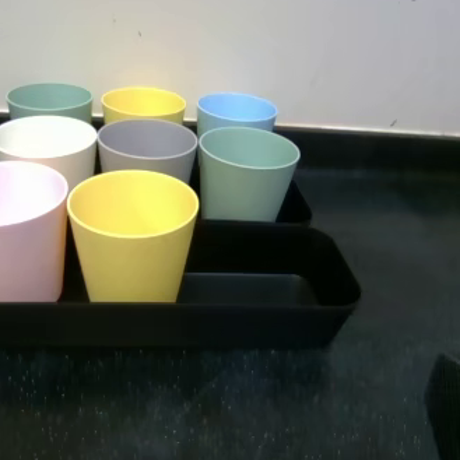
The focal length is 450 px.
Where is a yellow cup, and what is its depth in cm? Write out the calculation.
Location: (132, 204)
Edge pixels: (132, 171), (132, 301)
Size in pixels = 301 - 171 = 130 px
Real size: about 8.3 cm
Depth = focal length * real size / size in pixels = 450 * 8.3 / 130 = 28.7 cm
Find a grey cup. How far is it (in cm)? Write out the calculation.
Location: (144, 144)
Edge pixels: (98, 141), (195, 154)
Size in pixels = sqrt((195 - 98)^2 + (154 - 141)^2) = 98 px
Real size: about 7.6 cm
Depth = focal length * real size / size in pixels = 450 * 7.6 / 98 = 34.9 cm
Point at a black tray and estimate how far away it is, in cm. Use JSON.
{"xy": [271, 288], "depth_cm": 33.6}
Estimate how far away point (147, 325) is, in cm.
26.9
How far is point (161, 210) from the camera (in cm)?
29.2
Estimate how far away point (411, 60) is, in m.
0.469
